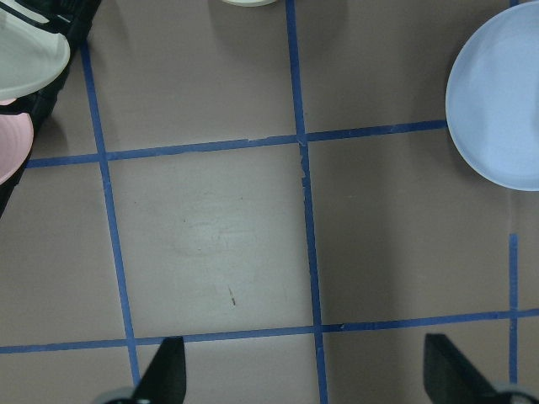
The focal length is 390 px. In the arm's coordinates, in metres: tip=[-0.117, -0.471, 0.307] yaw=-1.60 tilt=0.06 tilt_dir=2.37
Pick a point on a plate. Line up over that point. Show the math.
Plate: pixel (493, 84)
Going straight down, the gripper lands at: (292, 211)
Offset right in the picture ≈ 0.228 m
Offset up in the picture ≈ 0.146 m
Picture right, in the arm's axes = (cos(yaw), sin(yaw)) = (cos(-1.60), sin(-1.60)) = (-0.029, -1.000)
Picture up, in the arm's axes = (-sin(yaw), cos(yaw)) = (1.000, -0.029)
Move = offset right × picture right + offset up × picture up = 0.228 × (-0.029, -1.000) + 0.146 × (1.000, -0.029) = (0.139, -0.232) m
Target = tip + move = (-0.117, -0.471) + (0.139, -0.232) = (0.022, -0.703) m
Length of the move = √(0.139² + (-0.232)²) = 0.270 m
Already lined up (within 0.02 m)? 0.270 ≥ 0.02, so no
